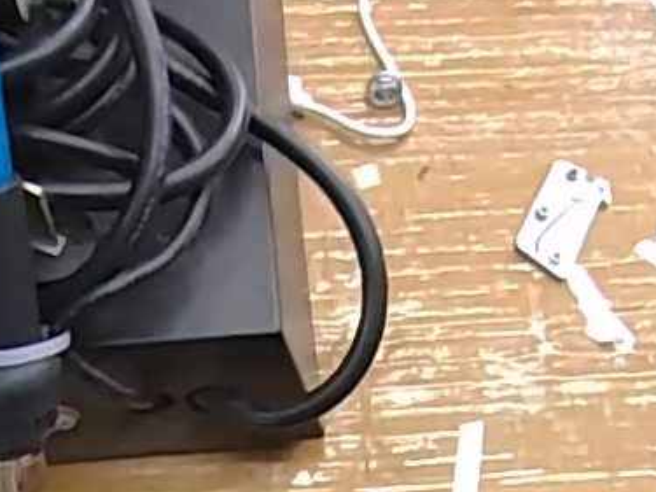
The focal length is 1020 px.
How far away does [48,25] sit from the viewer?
7.81 inches

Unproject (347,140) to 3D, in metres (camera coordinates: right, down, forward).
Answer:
(0.006, -0.031, 0.301)

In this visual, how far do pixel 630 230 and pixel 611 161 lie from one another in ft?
0.076

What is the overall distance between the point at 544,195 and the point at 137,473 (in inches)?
5.36

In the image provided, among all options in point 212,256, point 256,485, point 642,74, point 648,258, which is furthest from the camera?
point 642,74

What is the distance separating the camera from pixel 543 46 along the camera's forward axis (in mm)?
322

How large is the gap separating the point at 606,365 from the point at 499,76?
99mm

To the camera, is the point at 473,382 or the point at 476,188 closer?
the point at 473,382

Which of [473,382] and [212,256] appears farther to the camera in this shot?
[473,382]

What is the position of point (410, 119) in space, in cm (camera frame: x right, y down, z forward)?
(2.5, -3.8, 30.6)

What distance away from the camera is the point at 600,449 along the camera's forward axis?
0.258 meters

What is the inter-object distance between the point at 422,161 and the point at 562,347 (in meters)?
0.069

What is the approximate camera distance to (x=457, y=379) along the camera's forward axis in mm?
266

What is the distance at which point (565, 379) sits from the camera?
26.7 cm

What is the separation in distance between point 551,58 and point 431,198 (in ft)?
0.218

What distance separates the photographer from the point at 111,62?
21.2 centimetres

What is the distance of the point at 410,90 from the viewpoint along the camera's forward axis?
309 millimetres

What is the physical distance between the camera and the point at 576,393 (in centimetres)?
26.5

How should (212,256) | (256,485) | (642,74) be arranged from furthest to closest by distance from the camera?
1. (642,74)
2. (256,485)
3. (212,256)

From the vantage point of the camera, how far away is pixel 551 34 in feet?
1.067

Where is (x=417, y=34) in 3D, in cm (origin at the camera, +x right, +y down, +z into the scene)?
(2.8, -6.7, 32.4)

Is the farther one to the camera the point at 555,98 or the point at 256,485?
the point at 555,98

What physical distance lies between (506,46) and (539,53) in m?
0.011
